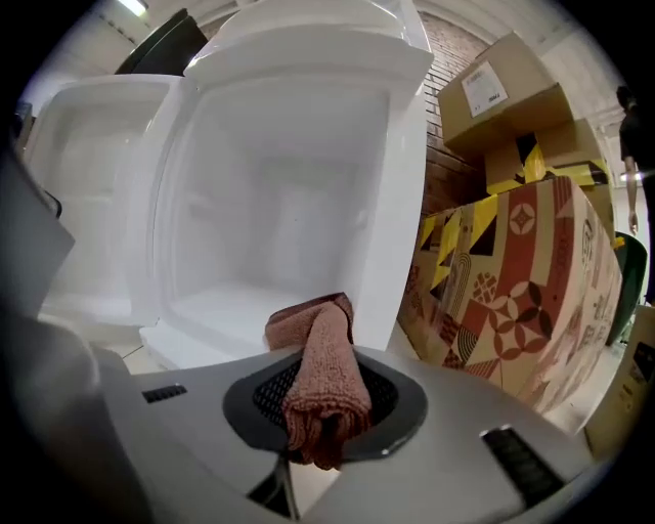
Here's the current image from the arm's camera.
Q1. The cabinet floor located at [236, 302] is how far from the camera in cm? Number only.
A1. 21.7

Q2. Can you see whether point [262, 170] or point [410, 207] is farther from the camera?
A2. point [262, 170]

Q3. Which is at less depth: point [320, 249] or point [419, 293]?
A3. point [320, 249]

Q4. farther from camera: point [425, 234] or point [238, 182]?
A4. point [425, 234]

